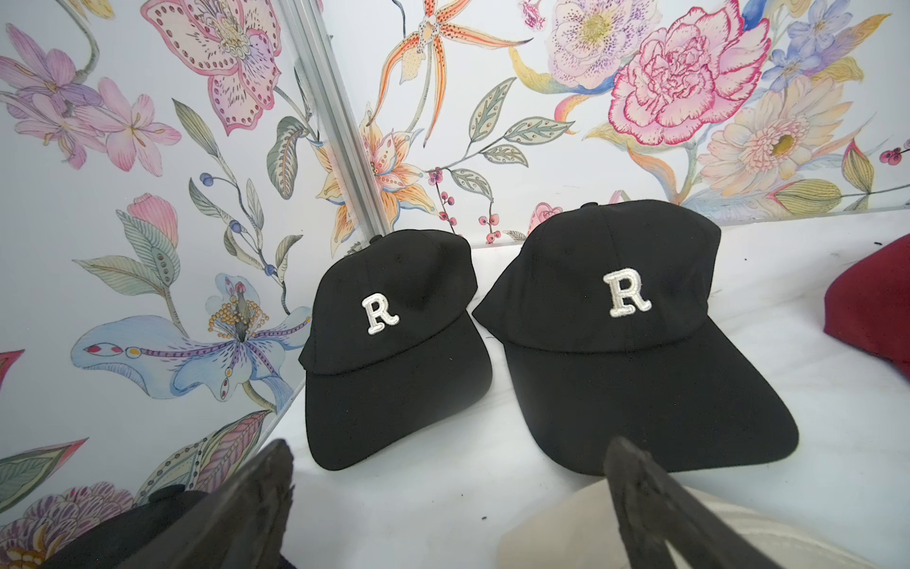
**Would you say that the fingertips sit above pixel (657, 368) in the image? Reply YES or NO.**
NO

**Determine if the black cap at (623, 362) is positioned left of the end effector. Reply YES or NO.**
NO

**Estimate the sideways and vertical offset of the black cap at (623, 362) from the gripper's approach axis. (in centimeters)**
12.2 cm right, 6.3 cm down

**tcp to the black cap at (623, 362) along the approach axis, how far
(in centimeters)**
11.3 cm

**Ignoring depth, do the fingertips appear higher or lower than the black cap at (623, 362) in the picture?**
lower

